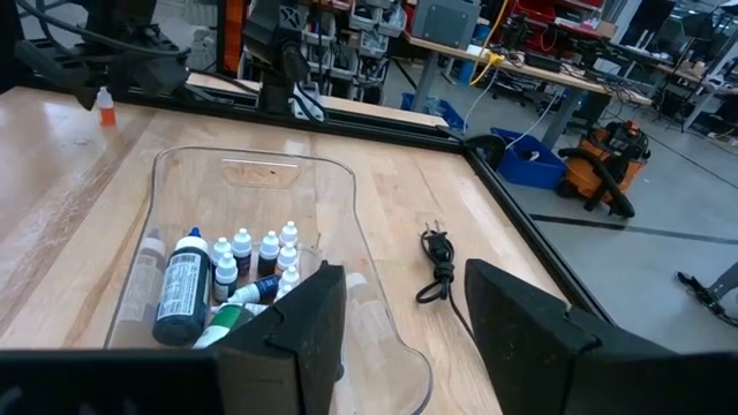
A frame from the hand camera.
closer to camera: the spot at pixel <701, 224> or the spot at pixel <95, 395>?
=> The spot at pixel <95, 395>
Depth to the spot at pixel <565, 133>, please. Give it in m.
=> 3.59m
Report the depth value at the spot at pixel <166, 287>. Give it in m.
=> 0.28m
Camera-wise, the spot at pixel <511, 114> or the spot at pixel <260, 357>, which is closer?
=> The spot at pixel <260, 357>
Can you tell how far the spot at pixel <519, 146> is from the camera? Give it in m.
=> 2.80m
What is the direct line distance between the spot at pixel <95, 395> and the spot at pixel <701, 224>? Give it in m.
=> 3.95m
The spot at pixel <260, 357> and the spot at pixel <565, 133>: distance? Give it in m.
=> 4.10m
